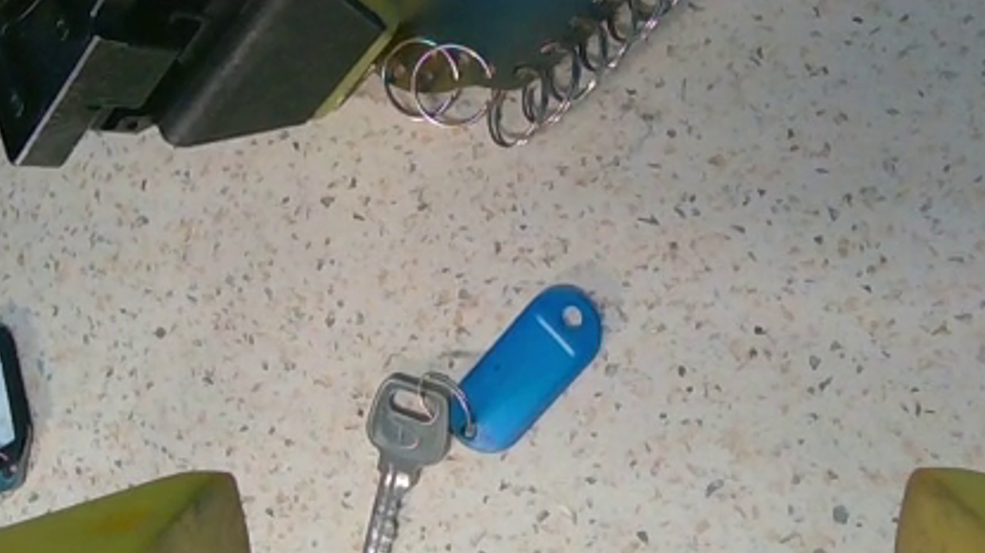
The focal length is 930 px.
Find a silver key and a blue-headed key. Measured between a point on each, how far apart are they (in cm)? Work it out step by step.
Silver key: at (407, 418), depth ≈ 24.8 cm
Blue-headed key: at (549, 342), depth ≈ 23.5 cm
Offset in the image plane ≈ 4.4 cm
Depth offset = 24.8 − 23.5 = 1.3 cm
Straight-line distance = √(offset in the image plane² + depth offset²) = √(4.4² + 1.3²) = 4.6 cm
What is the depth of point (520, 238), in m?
0.246
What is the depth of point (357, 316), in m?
0.260
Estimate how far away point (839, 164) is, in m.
0.219
